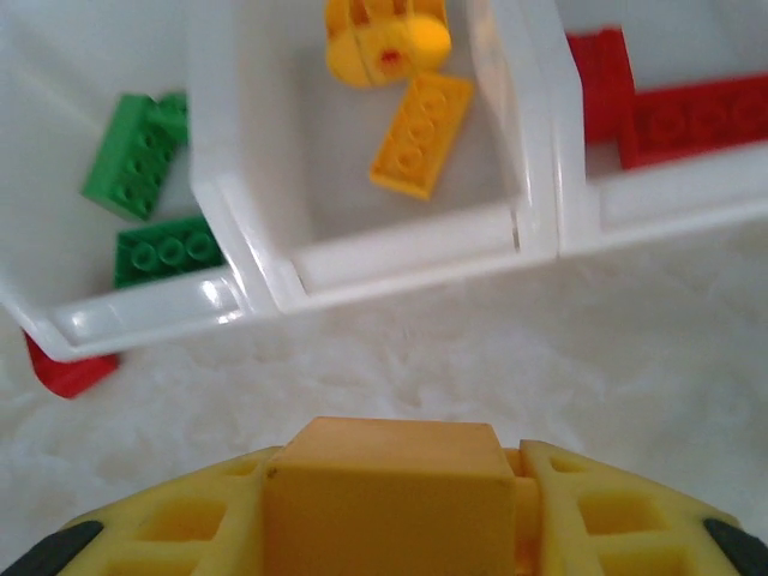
### Turned a quarter turn clockwise, would the green brick at (135, 159) sit above the yellow brick at (369, 497) in the picture?
(1) no (2) yes
2

### Assuming grippers parked at each side edge of the image and the closer one picks things up, will the left gripper pick up the green lego at (169, 114)?
(1) no (2) yes
2

### Suppose the robot spins its wrist half a turn around the camera's viewing axis. Would the yellow lego at (427, 120) then appear left or right of the green brick at (135, 159)?
(1) left (2) right
1

### Tapping the green lego at (169, 114) on its right side as the camera sees it: will that move the green lego at (169, 114) away from the yellow brick at (369, 497)?
(1) no (2) yes
2

